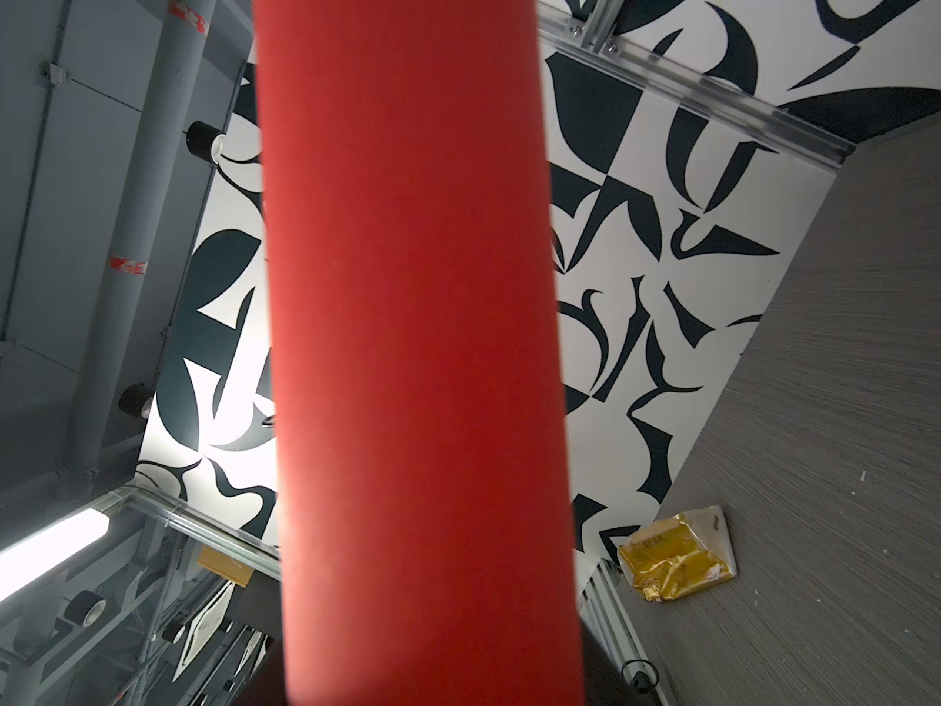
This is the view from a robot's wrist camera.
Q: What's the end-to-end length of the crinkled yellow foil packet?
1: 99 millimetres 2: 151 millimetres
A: 2
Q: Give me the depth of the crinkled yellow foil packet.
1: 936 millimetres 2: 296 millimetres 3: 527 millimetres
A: 3
